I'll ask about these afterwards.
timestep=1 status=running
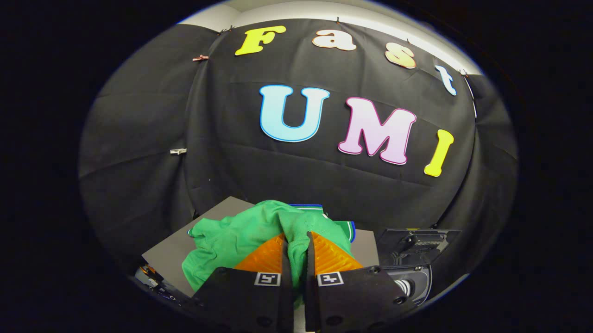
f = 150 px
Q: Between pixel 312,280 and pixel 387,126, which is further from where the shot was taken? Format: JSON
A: {"value": "pixel 387,126"}
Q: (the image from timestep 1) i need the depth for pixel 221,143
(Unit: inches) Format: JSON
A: {"value_in": 29.7}
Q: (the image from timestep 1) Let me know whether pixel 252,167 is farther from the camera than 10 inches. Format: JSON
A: {"value": true}
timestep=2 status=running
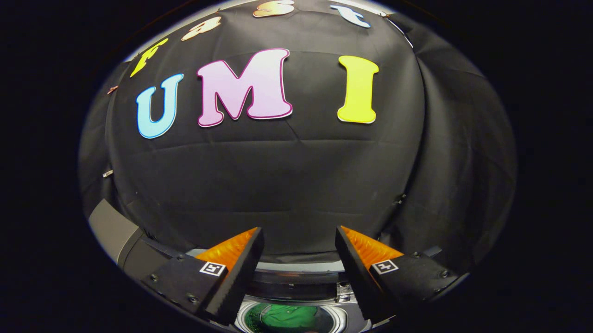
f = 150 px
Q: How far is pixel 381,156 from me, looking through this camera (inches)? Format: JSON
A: {"value_in": 20.6}
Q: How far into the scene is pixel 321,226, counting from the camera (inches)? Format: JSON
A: {"value_in": 26.2}
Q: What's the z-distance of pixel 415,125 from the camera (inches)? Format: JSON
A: {"value_in": 18.3}
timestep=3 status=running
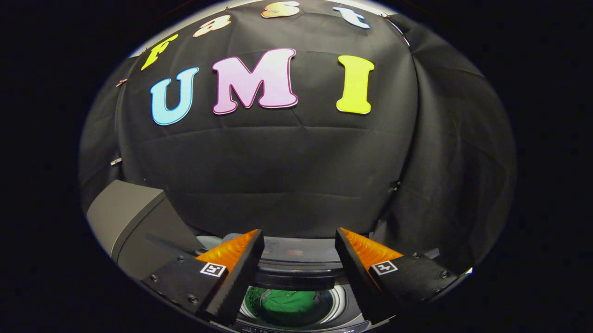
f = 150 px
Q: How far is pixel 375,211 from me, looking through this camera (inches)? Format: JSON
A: {"value_in": 32.4}
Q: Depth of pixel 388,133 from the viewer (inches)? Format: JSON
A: {"value_in": 22.7}
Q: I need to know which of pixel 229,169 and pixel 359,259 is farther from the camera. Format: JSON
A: {"value": "pixel 229,169"}
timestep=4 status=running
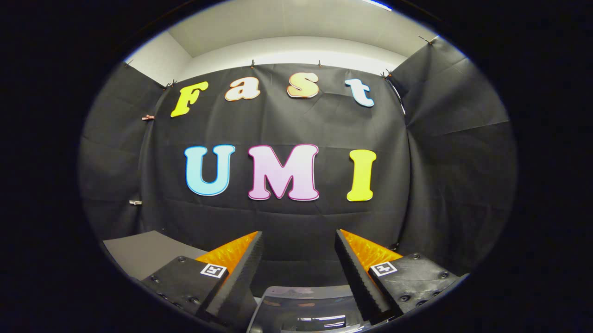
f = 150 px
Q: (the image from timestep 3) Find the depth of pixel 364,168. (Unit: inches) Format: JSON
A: {"value_in": 25.9}
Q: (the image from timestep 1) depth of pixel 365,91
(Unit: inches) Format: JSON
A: {"value_in": 22.1}
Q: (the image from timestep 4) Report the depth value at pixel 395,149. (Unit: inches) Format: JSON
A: {"value_in": 29.0}
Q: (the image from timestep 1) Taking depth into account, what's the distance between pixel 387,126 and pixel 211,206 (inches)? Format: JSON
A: {"value_in": 47.8}
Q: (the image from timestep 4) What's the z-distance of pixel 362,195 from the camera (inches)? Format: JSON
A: {"value_in": 28.1}
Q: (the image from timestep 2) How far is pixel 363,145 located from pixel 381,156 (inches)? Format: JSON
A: {"value_in": 4.1}
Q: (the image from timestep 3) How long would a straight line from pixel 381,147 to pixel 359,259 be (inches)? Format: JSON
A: {"value_in": 25.8}
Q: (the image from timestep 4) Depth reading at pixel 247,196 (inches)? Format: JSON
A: {"value_in": 27.7}
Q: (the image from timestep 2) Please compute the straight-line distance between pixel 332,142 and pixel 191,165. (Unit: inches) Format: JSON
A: {"value_in": 21.9}
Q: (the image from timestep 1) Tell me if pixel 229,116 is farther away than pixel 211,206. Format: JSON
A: {"value": false}
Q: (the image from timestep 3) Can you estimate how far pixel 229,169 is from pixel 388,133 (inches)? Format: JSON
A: {"value_in": 29.5}
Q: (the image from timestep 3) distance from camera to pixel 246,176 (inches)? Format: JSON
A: {"value_in": 25.6}
